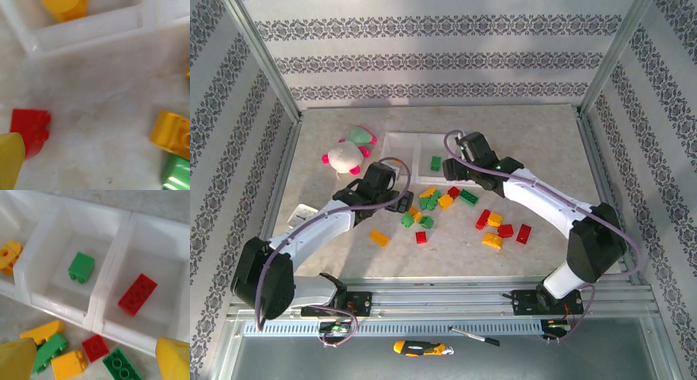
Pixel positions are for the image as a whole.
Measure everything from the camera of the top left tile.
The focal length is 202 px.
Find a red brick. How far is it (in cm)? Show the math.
Pixel: (30, 129)
Endpoints: (26, 158), (32, 109)
Apparent size = sqrt((32 - 26)^2 + (158 - 109)^2) = 49 px
Real size ≈ 4.3 cm
Depth = focal length * real size / apparent size = 202 * 4.3 / 49 = 17.7 cm
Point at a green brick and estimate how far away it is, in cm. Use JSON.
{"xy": [186, 177], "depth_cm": 16.0}
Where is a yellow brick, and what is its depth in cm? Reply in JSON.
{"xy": [186, 138], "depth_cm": 17.5}
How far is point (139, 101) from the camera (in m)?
0.203
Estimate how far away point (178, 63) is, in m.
0.211
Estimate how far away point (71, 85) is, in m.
0.208
